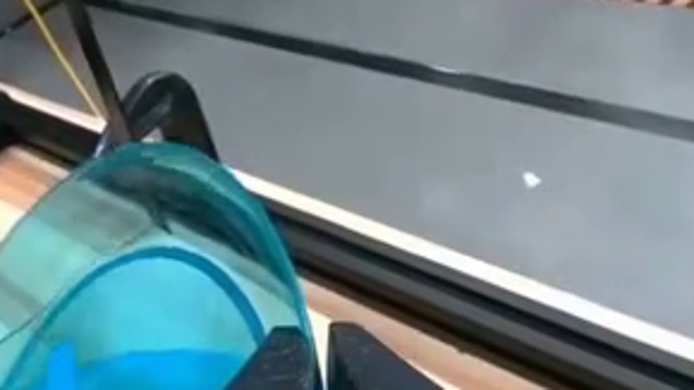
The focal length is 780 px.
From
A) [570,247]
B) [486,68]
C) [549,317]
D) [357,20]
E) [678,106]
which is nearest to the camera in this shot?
[549,317]

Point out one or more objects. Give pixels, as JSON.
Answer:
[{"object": "plate", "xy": [92, 333]}]

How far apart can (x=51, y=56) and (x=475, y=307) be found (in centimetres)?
241.3

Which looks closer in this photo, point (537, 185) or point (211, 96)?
point (537, 185)

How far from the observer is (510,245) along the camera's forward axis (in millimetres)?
1575

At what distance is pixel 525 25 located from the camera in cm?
218.5

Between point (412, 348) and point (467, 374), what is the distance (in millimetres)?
22

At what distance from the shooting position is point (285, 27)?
240.9 centimetres

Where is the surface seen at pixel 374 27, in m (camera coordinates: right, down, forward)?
(0.071, -0.486, 2.317)

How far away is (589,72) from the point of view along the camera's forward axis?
77.54 inches

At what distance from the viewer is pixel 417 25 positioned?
7.496ft

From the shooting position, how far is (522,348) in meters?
0.271

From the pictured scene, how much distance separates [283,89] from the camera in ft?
7.038

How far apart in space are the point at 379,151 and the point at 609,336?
1595 millimetres

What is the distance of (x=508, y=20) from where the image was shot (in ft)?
7.290

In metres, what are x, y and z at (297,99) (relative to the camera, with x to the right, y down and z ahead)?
(-0.138, -0.254, 2.089)

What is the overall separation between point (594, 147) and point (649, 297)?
43.0 cm

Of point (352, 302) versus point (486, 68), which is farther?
point (486, 68)
